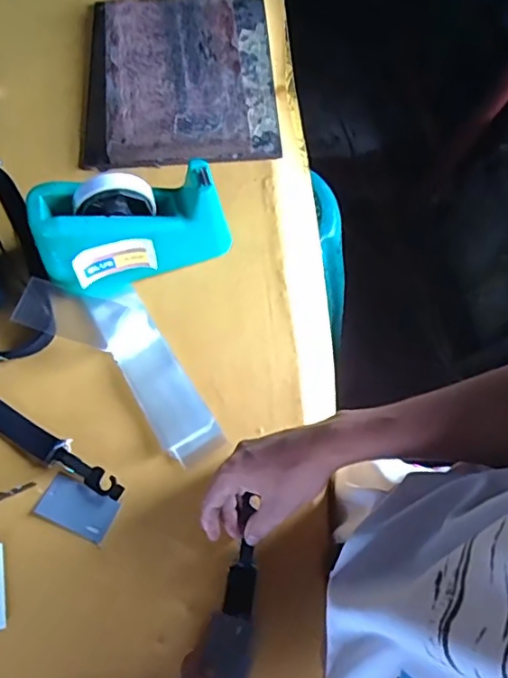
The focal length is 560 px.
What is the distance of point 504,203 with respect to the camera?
127.0 centimetres

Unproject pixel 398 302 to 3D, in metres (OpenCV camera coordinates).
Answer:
(0.382, -0.096, 1.457)

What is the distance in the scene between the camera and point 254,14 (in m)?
0.788

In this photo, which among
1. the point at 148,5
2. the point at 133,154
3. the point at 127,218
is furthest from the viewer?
the point at 148,5

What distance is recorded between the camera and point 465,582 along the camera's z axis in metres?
0.274

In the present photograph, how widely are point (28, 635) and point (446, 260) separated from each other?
1.236 metres

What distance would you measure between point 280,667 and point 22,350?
393 millimetres

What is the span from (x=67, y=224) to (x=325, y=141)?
4.270 feet

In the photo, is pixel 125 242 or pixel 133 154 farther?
pixel 133 154

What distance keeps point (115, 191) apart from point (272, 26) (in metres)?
0.413

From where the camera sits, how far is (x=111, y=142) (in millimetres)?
678

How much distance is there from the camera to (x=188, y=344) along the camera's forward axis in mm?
611

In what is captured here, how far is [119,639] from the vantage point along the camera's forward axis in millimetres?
497

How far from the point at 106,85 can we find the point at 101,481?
19.71 inches

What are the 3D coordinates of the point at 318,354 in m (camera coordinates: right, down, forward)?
(0.078, 0.018, 0.676)

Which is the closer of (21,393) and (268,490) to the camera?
(268,490)

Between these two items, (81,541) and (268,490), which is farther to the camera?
(81,541)

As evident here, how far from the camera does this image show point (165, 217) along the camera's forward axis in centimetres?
58.7

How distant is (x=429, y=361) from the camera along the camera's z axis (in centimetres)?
142.7

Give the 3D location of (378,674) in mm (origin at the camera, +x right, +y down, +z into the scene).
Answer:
(76, 203, 341)

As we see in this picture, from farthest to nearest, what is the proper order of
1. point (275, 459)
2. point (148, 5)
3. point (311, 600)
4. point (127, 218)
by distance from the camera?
1. point (148, 5)
2. point (127, 218)
3. point (311, 600)
4. point (275, 459)

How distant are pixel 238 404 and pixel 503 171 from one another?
978 mm

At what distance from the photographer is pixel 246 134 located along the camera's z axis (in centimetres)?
68.3
